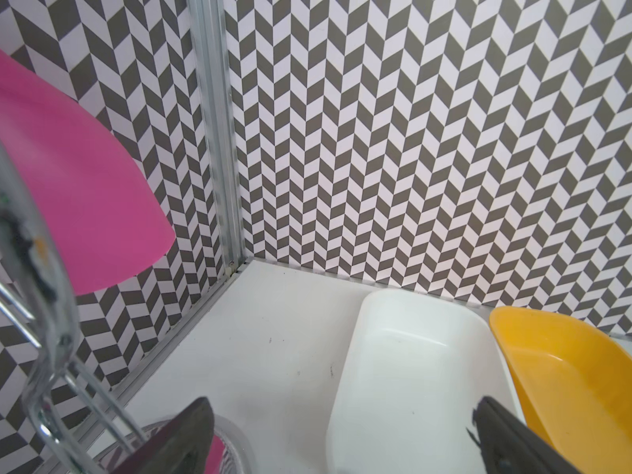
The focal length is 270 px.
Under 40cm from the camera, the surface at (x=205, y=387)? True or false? True
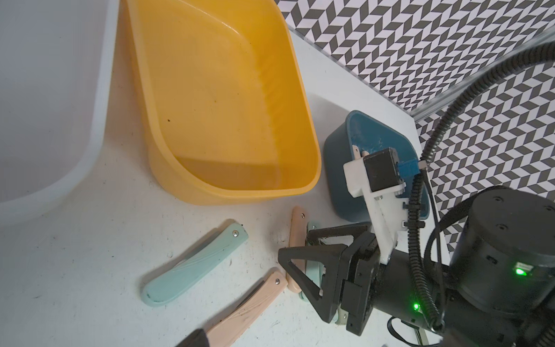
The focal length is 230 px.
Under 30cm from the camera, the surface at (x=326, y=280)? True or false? True
